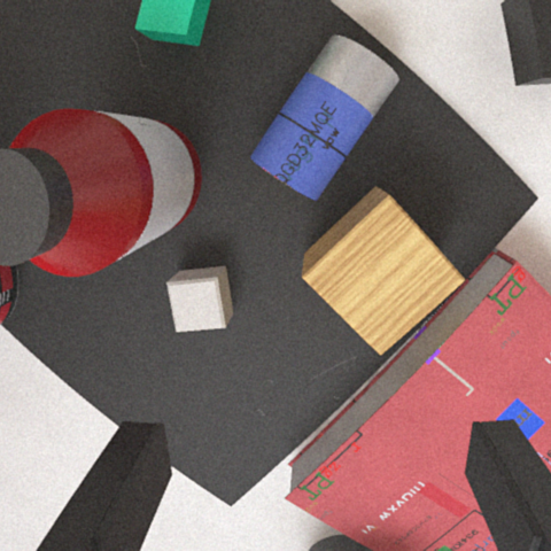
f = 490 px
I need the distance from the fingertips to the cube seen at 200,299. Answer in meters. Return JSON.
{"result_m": 0.115}

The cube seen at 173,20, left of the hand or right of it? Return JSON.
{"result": "left"}

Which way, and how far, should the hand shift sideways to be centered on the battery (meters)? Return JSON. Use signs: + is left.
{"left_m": -0.003}

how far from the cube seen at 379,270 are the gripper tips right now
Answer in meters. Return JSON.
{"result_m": 0.088}

